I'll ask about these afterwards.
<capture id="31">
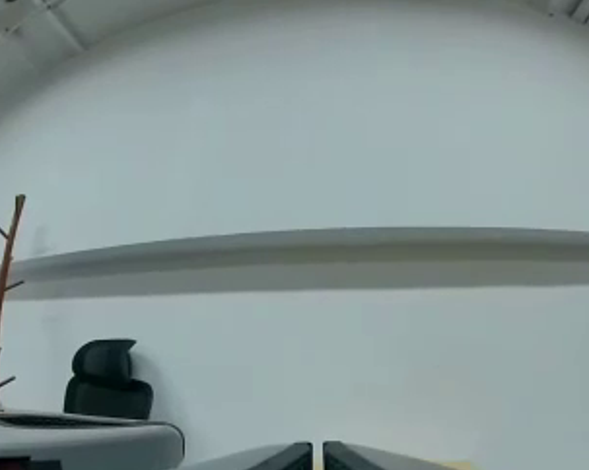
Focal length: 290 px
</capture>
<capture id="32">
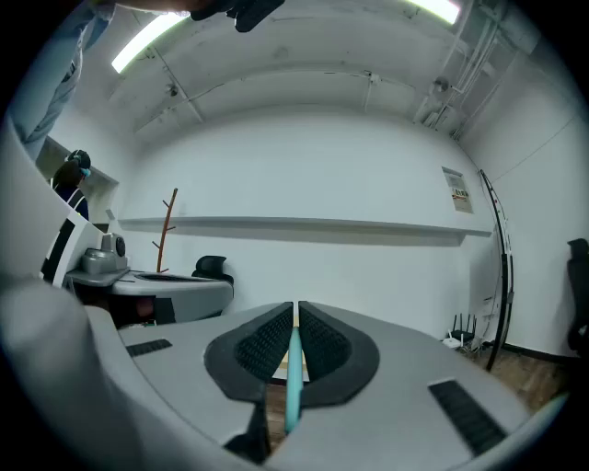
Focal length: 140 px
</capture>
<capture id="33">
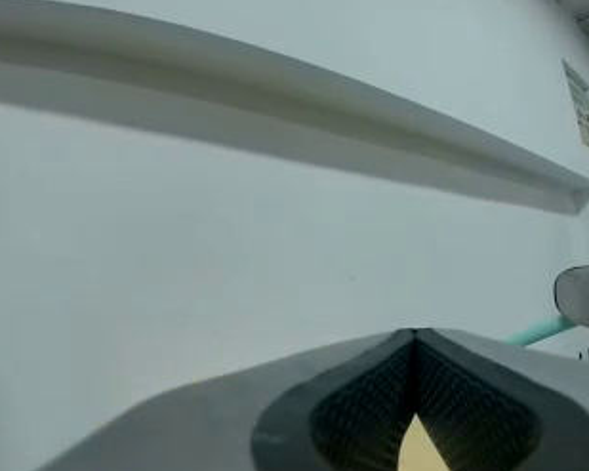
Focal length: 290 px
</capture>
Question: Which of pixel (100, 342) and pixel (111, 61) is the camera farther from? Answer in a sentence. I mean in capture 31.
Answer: Ranking pixel (100, 342) and pixel (111, 61) by depth, the farther comes out as pixel (111, 61).

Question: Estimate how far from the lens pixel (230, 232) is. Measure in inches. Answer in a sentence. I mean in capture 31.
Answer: The distance between the lens and pixel (230, 232) is 37 inches.

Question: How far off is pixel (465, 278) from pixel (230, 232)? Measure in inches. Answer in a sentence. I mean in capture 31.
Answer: The estimated distance from pixel (465, 278) to pixel (230, 232) is 32 inches.

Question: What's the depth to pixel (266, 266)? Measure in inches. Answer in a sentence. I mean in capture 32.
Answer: The distance from the camera to pixel (266, 266) is 30 inches.

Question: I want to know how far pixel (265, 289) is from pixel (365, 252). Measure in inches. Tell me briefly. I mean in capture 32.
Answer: Straight-line distance, pixel (265, 289) to pixel (365, 252): 24 inches.

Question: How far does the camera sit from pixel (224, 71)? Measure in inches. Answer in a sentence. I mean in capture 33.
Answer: By my estimate, pixel (224, 71) is 23 inches from the camera.

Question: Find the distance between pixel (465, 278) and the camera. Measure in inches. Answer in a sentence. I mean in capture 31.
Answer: In camera coordinates, pixel (465, 278) has a depth of 36 inches.

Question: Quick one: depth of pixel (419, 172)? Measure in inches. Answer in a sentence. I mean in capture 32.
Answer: Relative to the camera, pixel (419, 172) sits at a depth of 27 inches.

